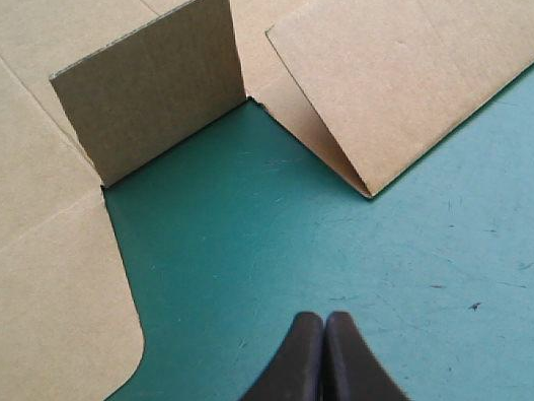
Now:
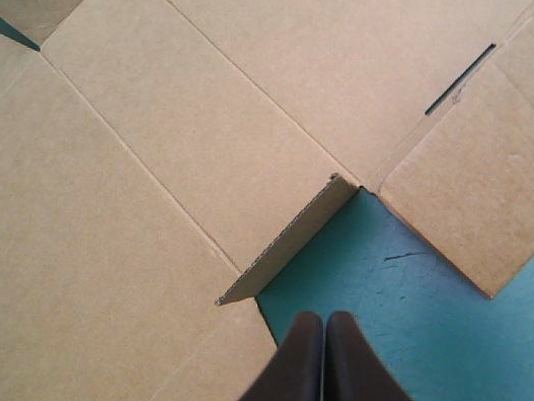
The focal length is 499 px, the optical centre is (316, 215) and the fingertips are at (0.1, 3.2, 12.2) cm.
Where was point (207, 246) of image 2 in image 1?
[58, 140]
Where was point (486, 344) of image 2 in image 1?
[363, 244]
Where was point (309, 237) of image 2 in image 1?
[186, 131]
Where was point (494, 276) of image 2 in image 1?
[377, 169]
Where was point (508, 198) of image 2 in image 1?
[393, 85]
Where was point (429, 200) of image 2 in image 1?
[317, 61]
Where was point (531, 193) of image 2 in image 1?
[415, 87]
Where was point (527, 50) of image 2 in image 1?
out of view
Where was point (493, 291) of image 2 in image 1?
[375, 188]
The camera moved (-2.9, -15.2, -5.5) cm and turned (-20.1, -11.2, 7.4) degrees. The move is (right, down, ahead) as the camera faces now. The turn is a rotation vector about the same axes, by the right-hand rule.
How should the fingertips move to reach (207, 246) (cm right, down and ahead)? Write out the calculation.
Same point in image 1: (58, 140)
Lens distortion: small
Without the rotation = (58, 140) rotated by (20.1, 11.2, -7.4) degrees = (133, -12)
Shift in y = -12 − 246 = -258 px
Pixels from centre = -12 − 215 = -227 px
Depth = (focal length × move down − pixels from centre × move ahead) ÷ shift = (499 × (-15.2) − (-227) × (-5.5)) ÷ (-258) = (-7584.8 − 1248.5) ÷ (-258) = -8833.3 ÷ (-258) = 34.2 cm
Right of the camera = (x − centre x) × depth ÷ focal length = (207 − 316) × 34.2 ÷ 499 = -7.5 cm
Down from the camera = (y − centre y) × depth ÷ focal length = (246 − 215) × 34.2 ÷ 499 = 2.1 cm
Offset = (right, down, depth) − fingertips = (-7.5, 2.1, 34.2) − (0.1, 3.2, 12.2) = (-7.6, -1.1, 22.0) cm
Is that point where the fingertips would close? no
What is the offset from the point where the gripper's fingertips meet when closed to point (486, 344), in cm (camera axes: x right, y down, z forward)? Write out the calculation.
Same point in image 1: (363, 244)
Lens distortion: small
Without the rotation = (363, 244) rotated by (20.1, 11.2, -7.4) degrees = (462, 48)
Shift in y = 48 − 344 = -296 px
Pixels from centre = 48 − 215 = -167 px
Depth = (focal length × move down − pixels from centre × move ahead) ÷ shift = (499 × (-15.2) − (-167) × (-5.5)) ÷ (-296) = (-7584.8 − 918.5) ÷ (-296) = -8503.3 ÷ (-296) = 28.7 cm
Right of the camera = (x − centre x) × depth ÷ focal length = (486 − 316) × 28.7 ÷ 499 = 9.8 cm
Down from the camera = (y − centre y) × depth ÷ focal length = (344 − 215) × 28.7 ÷ 499 = 7.4 cm
Offset = (right, down, depth) − fingertips = (9.8, 7.4, 28.7) − (0.1, 3.2, 12.2) = (9.7, 4.2, 16.5) cm
Is that point where the fingertips would close? no
